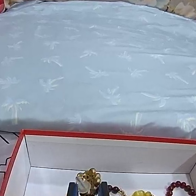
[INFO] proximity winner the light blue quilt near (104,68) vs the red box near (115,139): the red box
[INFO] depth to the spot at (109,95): 14 in
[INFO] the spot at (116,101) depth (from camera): 13 in
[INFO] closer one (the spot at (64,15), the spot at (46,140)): the spot at (46,140)
